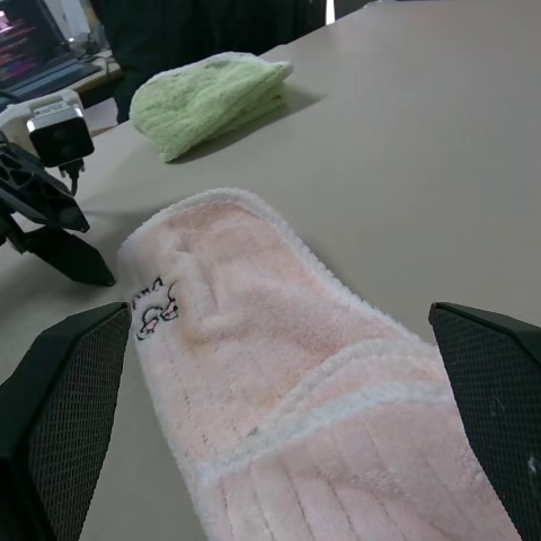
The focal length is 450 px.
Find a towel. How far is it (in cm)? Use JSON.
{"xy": [310, 419], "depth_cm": 16.5}
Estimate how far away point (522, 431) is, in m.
0.07
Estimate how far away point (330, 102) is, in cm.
44.4
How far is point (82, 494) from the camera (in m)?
0.07
